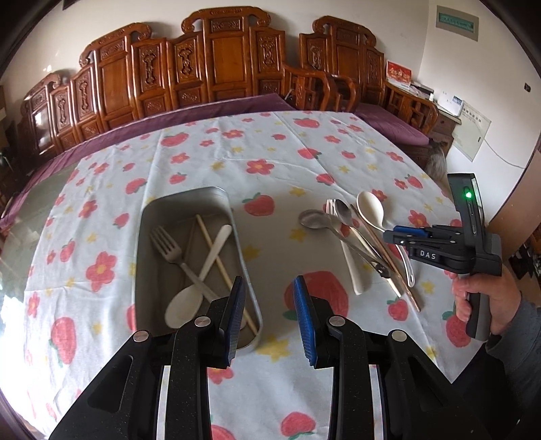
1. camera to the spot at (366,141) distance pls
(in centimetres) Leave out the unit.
50.6
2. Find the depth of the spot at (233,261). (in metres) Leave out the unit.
0.260
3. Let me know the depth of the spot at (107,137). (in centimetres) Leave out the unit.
79.6
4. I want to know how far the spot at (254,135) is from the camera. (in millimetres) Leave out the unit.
480
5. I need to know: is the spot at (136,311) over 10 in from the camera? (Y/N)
N
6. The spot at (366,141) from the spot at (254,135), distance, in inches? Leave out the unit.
12.4
